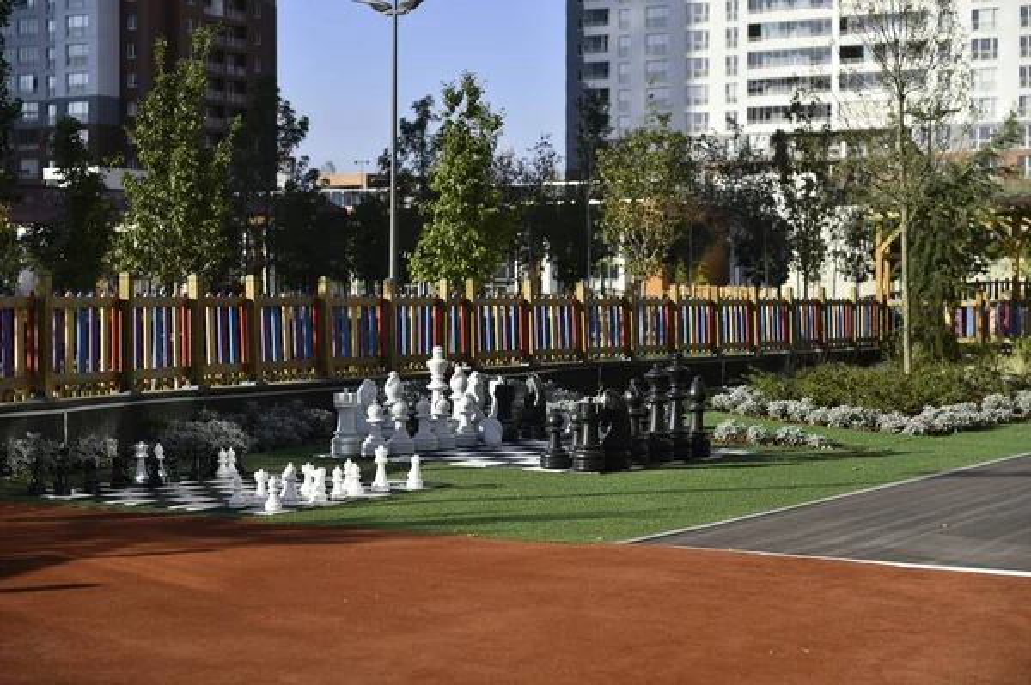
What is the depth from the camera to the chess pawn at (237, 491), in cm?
1594.5
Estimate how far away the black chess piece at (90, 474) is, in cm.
1725.0
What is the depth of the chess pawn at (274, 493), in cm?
1549.2
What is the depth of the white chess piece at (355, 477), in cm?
1668.8
